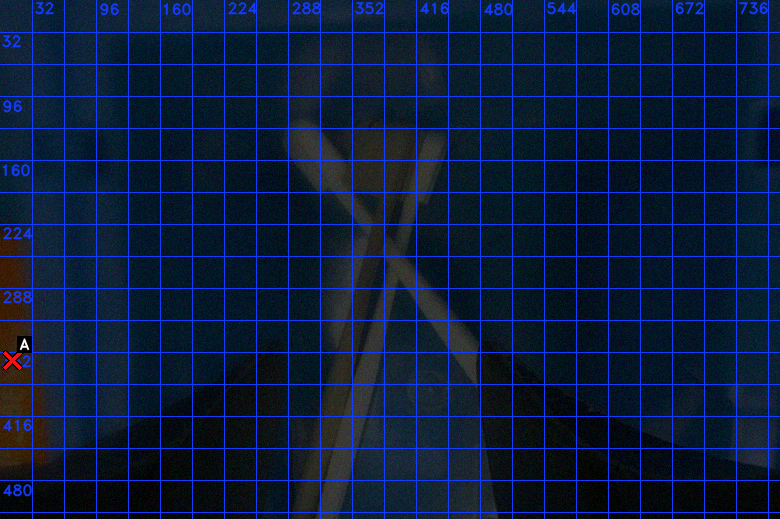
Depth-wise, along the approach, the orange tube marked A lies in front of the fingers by 39 millimeters.
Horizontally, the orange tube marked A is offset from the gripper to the left.
